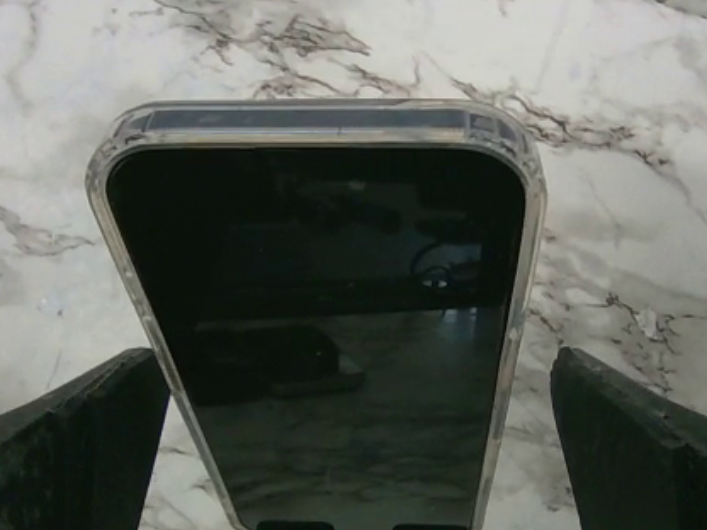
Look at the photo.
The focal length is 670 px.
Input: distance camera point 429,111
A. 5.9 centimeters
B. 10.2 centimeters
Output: B.
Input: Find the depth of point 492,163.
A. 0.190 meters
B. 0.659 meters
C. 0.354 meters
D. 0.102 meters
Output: D.
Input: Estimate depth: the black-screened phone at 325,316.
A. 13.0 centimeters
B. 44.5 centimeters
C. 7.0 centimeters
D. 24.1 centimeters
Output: A.
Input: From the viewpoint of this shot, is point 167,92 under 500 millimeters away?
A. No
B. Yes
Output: B.
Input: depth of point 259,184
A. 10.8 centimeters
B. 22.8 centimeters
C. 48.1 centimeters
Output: A.
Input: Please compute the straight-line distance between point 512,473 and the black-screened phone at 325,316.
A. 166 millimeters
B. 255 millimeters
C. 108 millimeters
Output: A.
